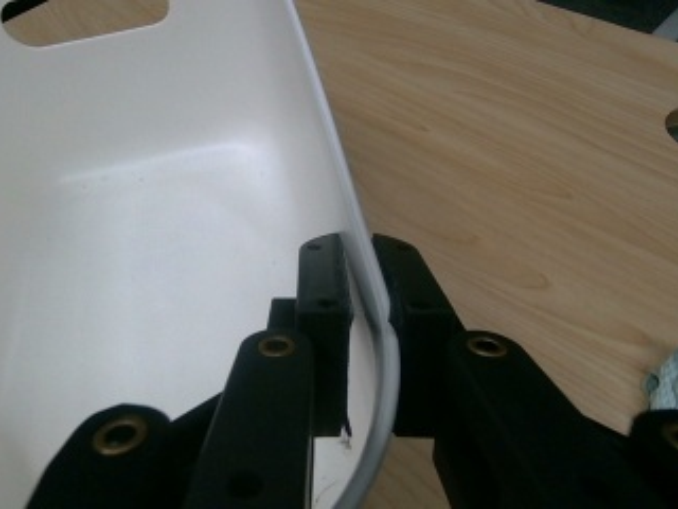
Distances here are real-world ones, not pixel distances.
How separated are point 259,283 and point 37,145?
158 millimetres

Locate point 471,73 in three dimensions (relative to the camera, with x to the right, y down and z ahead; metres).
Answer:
(0.098, -0.134, 0.348)

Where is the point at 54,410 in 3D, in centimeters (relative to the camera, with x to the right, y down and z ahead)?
(-13.3, 7.3, 20.4)

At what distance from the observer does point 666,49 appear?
0.354 m

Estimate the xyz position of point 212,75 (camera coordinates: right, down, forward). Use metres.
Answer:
(-0.071, -0.101, 0.255)

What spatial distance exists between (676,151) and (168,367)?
1.053ft

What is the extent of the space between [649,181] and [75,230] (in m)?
0.338

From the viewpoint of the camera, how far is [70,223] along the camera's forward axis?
26.0 cm

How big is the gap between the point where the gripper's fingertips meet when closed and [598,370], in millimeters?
165

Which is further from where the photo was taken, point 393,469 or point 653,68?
point 653,68

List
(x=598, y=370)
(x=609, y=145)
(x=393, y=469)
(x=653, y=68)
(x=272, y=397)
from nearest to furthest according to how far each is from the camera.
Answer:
(x=272, y=397) < (x=393, y=469) < (x=598, y=370) < (x=609, y=145) < (x=653, y=68)

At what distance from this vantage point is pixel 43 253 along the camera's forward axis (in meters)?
0.250

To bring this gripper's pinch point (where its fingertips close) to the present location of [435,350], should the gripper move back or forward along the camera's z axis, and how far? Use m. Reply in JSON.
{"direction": "back", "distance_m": 0.036}

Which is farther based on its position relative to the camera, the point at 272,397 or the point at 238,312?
the point at 238,312

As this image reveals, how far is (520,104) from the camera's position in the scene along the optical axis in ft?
1.066

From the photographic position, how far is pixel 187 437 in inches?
2.46

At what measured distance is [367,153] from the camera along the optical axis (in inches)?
11.94

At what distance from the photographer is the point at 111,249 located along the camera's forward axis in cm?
25.0

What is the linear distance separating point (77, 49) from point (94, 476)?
0.834 ft

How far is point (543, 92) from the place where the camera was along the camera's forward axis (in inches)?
13.06

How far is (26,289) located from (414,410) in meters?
0.242

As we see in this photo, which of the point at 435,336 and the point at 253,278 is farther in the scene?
the point at 253,278

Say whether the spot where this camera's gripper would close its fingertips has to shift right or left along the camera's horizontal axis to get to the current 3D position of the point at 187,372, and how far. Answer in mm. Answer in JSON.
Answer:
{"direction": "left", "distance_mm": 72}

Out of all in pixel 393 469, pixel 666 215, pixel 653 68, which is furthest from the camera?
pixel 653 68

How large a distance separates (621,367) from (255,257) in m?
0.182

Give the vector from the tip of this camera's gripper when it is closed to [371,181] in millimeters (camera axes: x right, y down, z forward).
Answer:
(19, -52, 176)

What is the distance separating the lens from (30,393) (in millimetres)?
209
